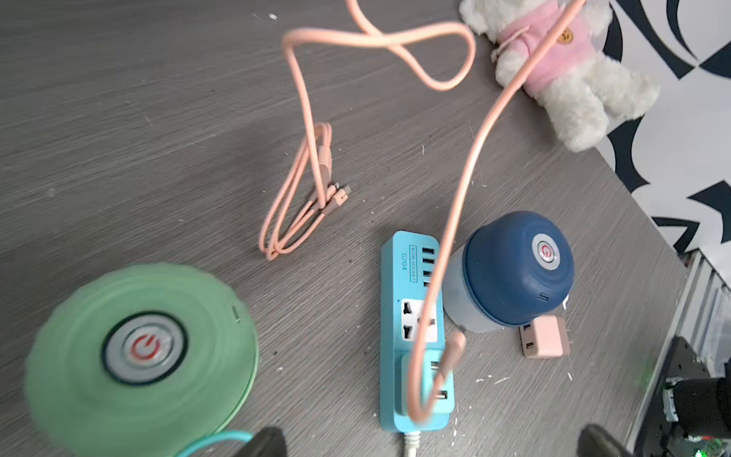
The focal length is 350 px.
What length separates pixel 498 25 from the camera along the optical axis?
1.737ft

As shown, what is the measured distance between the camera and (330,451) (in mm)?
261

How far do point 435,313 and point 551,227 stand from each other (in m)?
0.12

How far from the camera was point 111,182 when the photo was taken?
29.7cm

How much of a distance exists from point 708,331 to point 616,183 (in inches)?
10.38

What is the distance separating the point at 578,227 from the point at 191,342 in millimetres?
483

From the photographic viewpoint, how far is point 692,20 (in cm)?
45.0

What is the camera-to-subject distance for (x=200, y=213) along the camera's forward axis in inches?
12.07

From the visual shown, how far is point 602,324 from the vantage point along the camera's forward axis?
40.2 centimetres

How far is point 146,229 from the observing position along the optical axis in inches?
11.41

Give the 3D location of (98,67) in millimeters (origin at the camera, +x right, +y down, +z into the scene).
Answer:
(-210, -120, 332)

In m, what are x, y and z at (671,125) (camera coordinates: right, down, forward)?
(0.507, -0.162, 0.511)

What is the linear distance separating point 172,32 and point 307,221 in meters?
0.21

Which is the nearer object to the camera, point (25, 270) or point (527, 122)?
point (25, 270)

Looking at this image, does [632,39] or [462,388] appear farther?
[632,39]

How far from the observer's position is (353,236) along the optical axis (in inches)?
13.36

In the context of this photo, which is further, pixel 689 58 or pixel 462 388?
pixel 689 58
